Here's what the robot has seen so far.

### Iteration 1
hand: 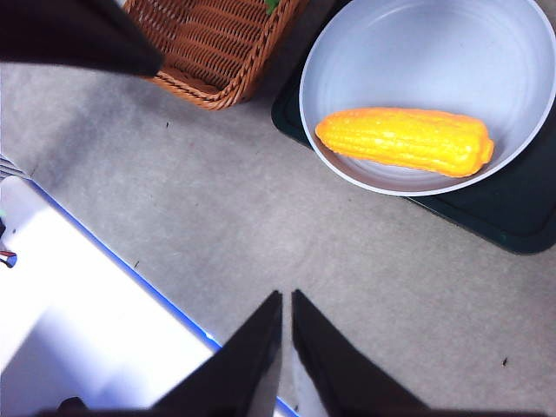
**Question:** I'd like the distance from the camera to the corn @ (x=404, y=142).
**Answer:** ~29.1 centimetres


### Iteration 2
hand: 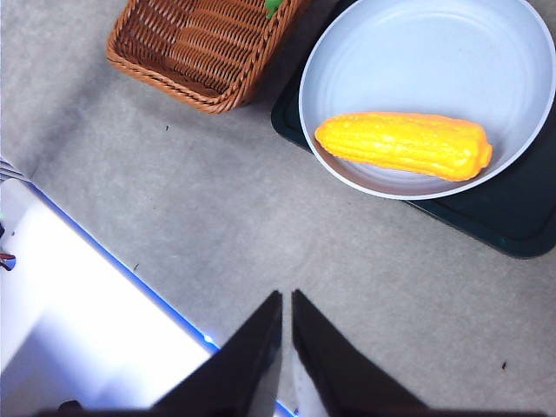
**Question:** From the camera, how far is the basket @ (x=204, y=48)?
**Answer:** ~43.8 centimetres

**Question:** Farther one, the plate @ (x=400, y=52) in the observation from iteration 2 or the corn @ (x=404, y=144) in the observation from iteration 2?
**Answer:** the plate

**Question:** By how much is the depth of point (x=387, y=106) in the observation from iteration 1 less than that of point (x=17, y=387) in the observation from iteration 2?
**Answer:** 7.9 centimetres

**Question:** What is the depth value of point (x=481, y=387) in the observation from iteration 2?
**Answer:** ~28.0 centimetres

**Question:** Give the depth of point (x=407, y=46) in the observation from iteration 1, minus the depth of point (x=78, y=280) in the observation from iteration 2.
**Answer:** -8.1 centimetres

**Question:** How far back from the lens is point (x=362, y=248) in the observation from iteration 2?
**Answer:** ~33.5 centimetres

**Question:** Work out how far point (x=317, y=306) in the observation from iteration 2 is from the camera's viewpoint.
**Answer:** ~33.7 centimetres

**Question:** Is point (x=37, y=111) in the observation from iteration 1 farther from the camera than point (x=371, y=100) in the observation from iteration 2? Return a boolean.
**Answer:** true

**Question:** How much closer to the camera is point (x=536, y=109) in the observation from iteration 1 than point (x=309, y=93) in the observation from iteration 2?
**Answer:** 7.3 centimetres

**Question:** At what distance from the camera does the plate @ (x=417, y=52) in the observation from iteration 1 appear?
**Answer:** ~34.9 centimetres

